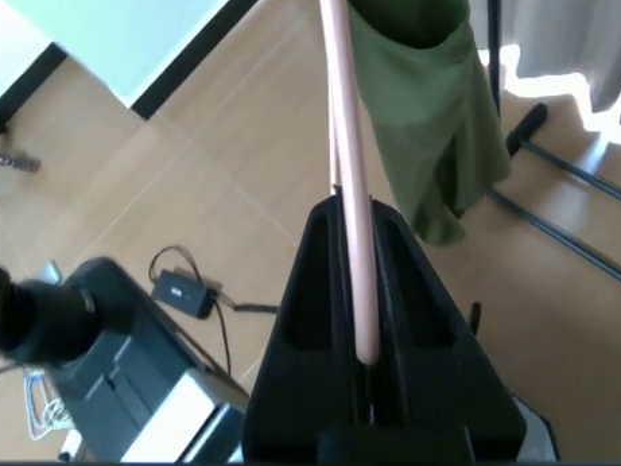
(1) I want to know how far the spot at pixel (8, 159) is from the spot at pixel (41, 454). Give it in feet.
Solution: 4.1 ft.
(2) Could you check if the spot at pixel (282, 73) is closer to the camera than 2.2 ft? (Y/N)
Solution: N.
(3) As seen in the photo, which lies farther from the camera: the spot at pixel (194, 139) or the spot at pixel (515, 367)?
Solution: The spot at pixel (194, 139).
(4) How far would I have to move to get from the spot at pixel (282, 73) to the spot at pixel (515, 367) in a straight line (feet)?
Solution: 3.7 ft.
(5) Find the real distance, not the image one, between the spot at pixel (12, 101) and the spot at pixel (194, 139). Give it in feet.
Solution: 4.0 ft.
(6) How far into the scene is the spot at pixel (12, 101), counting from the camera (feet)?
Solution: 7.1 ft.
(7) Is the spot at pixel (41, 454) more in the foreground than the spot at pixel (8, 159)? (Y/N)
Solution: Y.
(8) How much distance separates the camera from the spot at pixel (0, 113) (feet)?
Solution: 7.1 ft.
